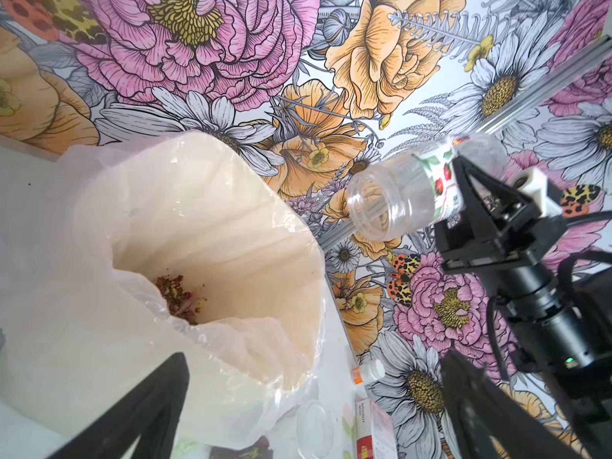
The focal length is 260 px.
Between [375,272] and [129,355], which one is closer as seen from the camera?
[129,355]

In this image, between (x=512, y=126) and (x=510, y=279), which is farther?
(x=512, y=126)

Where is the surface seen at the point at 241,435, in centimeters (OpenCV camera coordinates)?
(-4.5, 13.6, 18.8)

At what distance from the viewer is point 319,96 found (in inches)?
20.33

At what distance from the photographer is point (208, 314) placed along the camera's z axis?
0.400 metres

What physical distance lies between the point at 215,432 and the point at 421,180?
0.236 metres

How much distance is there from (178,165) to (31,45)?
0.278 metres

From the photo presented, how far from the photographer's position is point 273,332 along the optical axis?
0.225 meters

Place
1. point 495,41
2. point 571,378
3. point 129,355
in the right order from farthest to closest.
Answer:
1. point 495,41
2. point 571,378
3. point 129,355

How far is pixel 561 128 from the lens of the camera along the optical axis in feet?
2.093

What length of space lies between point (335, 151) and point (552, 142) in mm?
580

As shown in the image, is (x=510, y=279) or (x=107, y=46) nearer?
(x=510, y=279)

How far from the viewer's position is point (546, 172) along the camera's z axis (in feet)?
2.100

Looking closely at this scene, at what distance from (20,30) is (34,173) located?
0.557 ft

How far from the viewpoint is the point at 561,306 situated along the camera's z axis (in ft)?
0.736

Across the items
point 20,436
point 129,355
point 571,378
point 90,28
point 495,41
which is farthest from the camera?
point 495,41

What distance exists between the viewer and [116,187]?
176 mm

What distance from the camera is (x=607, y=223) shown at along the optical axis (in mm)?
556

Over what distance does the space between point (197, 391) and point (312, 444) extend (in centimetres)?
19.9

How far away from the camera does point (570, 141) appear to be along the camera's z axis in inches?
24.49

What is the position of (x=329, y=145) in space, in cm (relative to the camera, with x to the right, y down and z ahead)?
(6.0, -19.6, 63.3)

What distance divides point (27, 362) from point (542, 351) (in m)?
0.389

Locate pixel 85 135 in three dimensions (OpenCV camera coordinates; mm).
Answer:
(-359, -144, 435)
